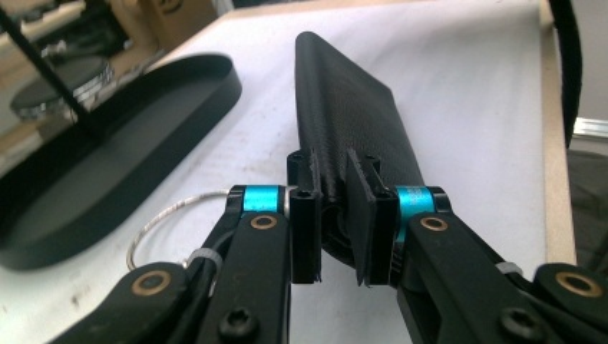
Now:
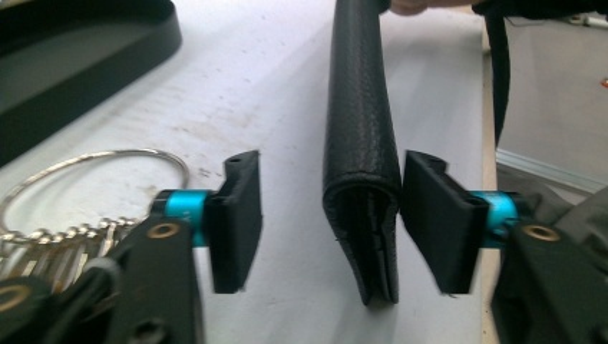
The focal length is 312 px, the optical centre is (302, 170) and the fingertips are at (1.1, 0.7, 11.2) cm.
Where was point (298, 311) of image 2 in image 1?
[361, 323]
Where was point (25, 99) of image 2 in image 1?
[141, 160]
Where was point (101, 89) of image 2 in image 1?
[185, 145]
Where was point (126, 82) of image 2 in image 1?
[203, 134]
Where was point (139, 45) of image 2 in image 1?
[211, 99]
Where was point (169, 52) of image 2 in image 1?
[234, 100]
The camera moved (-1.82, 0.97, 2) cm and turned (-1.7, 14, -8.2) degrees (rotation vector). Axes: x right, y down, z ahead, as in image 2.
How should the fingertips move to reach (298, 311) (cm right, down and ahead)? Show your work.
Match in image 1: (361, 323)
Lens distortion: small
Corrected for the turn = (361, 323) rotated by (1.7, -14, 8.2) degrees = (263, 312)
Disparity in x = 263 − 298 = -35 px
Pixels from centre = 263 − 302 = -39 px
Depth = (focal length × move right − pixels from centre × move ahead) / disparity = (312 × (-1.82) − (-39) × 2) / (-35) = (-567.84 − (-78)) / (-35) = -489.84 / (-35) = 14.0 cm
Right of the camera = (x − centre x) × depth / focal length = (298 − 302) × 14.0 / 312 = -0.2 cm
Down from the camera = (y − centre y) × depth / focal length = (311 − 170) × 14.0 / 312 = 6.3 cm
From the fingertips = (right, down, depth) − fingertips = (-0.2, 6.3, 14.0) − (1.1, 0.7, 11.2) = (-1.3, 5.6, 2.8) cm
Would closing now pinch that exact spot? no
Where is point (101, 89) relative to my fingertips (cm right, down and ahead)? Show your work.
Match in image 1: (185, 145)
Lens distortion: small
Corrected for the turn = (185, 145) rotated by (1.7, -14, 8.2) degrees = (93, 107)
Disparity in y = 107 − 89 = 18 px
Pixels from centre = 107 − 170 = -63 px
Depth = (focal length × move down − pixels from centre × move ahead) / disparity = (312 × 0.97 − (-63) × 2) / 18 = (302.64 − (-126)) / 18 = 428.64 / 18 = 23.8 cm
Right of the camera ≈ -15.6 cm
Down from the camera ≈ -6.3 cm
From the fingertips = (right, down, depth) − fingertips = (-15.6, -6.3, 23.8) − (1.1, 0.7, 11.2) = (-16.7, -7.0, 12.6) cm
Would closing now pinch that exact spot? no
